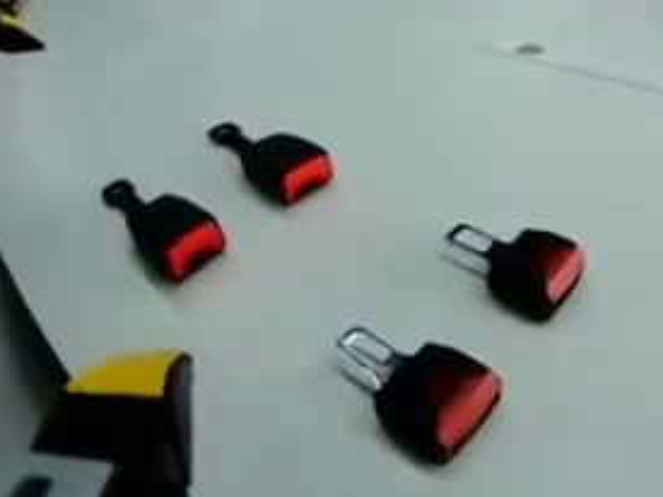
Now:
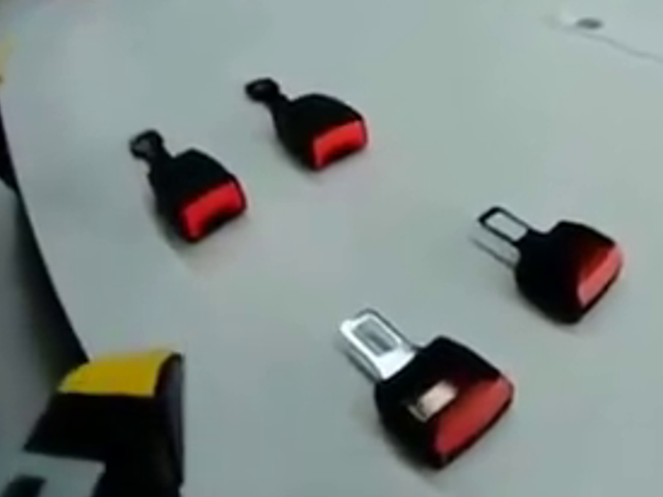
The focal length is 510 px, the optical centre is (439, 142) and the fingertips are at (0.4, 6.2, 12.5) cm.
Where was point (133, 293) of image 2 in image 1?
[123, 333]
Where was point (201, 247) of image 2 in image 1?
[185, 286]
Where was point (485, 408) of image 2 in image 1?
[478, 404]
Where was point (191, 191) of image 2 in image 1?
[171, 234]
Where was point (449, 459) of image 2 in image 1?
[448, 455]
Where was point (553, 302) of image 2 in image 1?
[525, 304]
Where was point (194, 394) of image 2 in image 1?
[200, 402]
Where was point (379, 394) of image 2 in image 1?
[377, 402]
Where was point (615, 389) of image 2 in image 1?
[595, 378]
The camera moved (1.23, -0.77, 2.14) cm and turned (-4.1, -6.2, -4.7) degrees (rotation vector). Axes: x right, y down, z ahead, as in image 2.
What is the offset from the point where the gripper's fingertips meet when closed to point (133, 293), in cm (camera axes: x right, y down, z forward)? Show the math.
Same point in image 1: (123, 333)
Lens distortion: too large to triangulate
Estimated depth ≈ 26.0 cm
Right of the camera ≈ -18.6 cm
Down from the camera ≈ 9.2 cm
Offset = (right, down, depth) - fingertips = (-18.6, 9.2, 26.0) - (0.4, 6.2, 12.5) = (-19.0, 3.0, 13.5) cm
Would the fingertips close on that exact spot? no
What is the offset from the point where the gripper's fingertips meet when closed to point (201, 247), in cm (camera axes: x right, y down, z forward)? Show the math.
Same point in image 1: (185, 286)
Lens distortion: too large to triangulate
Estimated depth ≈ 29.5 cm
Right of the camera ≈ -15.2 cm
Down from the camera ≈ 6.7 cm
Offset = (right, down, depth) - fingertips = (-15.2, 6.7, 29.5) - (0.4, 6.2, 12.5) = (-15.6, 0.5, 17.0) cm
Would the fingertips close on that exact spot? no
